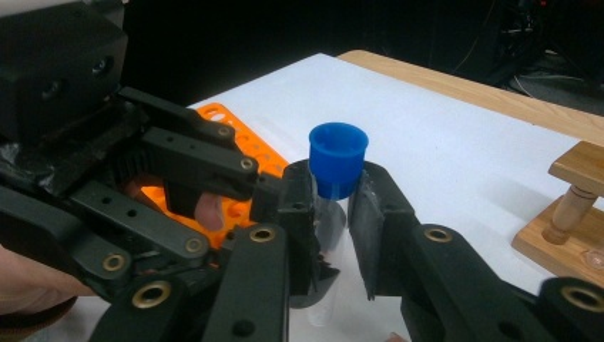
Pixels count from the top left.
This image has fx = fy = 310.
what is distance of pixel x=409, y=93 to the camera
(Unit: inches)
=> Approx. 17.7 inches
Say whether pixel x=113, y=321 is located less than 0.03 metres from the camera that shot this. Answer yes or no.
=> No
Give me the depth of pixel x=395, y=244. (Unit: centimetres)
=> Approx. 7.4 centimetres
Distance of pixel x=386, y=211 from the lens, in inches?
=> Approx. 2.8 inches
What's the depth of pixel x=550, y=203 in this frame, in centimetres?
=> Approx. 26.7 centimetres
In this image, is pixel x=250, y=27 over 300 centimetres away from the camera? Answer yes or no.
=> No
